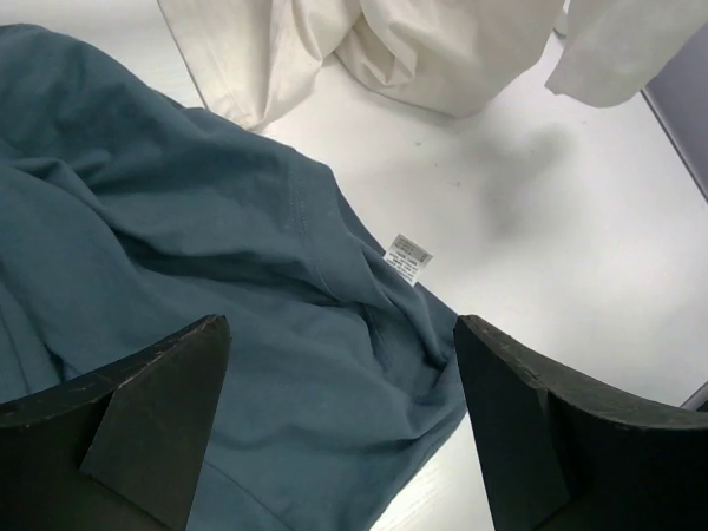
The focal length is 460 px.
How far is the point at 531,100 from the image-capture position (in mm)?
422

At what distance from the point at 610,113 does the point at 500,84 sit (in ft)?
0.612

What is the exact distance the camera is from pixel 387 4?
304 millimetres

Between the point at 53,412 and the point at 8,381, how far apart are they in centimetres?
17.3

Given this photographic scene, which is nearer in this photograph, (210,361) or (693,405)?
(210,361)

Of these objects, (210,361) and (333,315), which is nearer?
(210,361)

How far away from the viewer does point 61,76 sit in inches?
9.15

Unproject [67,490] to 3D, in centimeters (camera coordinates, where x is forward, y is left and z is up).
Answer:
(6.8, 4.3, -3.3)

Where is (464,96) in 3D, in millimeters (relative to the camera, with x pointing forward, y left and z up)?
(356, -85, 130)

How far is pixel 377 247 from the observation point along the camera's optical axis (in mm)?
311

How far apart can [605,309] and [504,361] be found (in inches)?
12.79

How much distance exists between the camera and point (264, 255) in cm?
25.0

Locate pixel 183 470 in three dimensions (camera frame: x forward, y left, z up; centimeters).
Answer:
(11.1, 4.1, -5.0)

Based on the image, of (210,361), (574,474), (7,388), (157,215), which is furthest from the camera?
(157,215)

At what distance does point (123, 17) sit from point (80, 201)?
15.4cm

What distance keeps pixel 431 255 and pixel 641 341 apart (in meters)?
0.214

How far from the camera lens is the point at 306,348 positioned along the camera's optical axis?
0.250m

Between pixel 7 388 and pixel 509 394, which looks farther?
pixel 7 388

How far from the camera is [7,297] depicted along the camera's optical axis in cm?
20.4

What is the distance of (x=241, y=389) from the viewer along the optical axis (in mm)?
242

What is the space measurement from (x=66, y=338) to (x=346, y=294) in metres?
0.139

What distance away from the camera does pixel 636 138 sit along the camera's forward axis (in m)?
0.462

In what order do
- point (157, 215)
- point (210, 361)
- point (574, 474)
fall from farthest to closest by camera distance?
point (157, 215)
point (210, 361)
point (574, 474)
